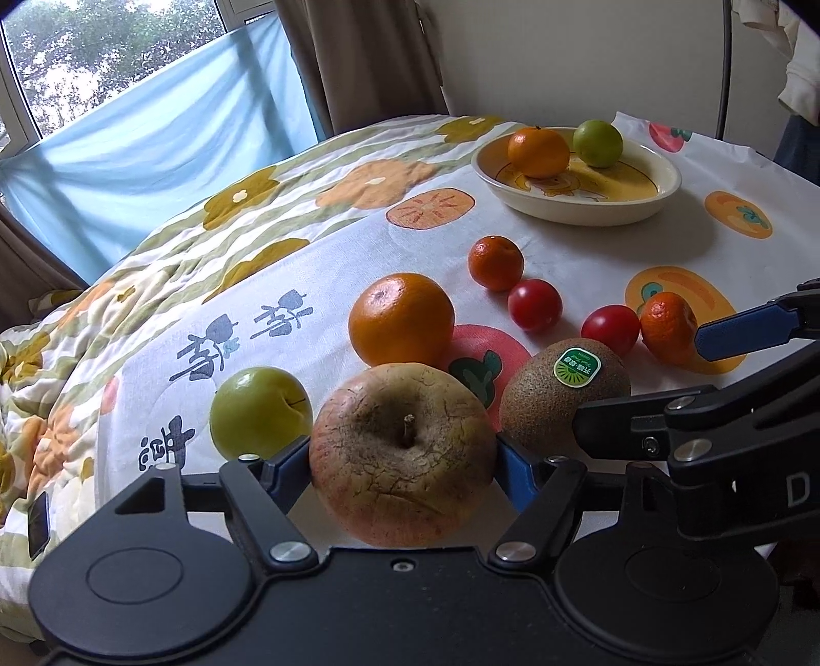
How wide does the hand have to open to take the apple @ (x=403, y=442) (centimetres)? 6.4 cm
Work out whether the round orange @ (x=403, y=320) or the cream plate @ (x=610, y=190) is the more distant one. the cream plate
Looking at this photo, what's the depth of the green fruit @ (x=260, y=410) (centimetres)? 17.0 cm
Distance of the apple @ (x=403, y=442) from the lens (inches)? 4.9 in
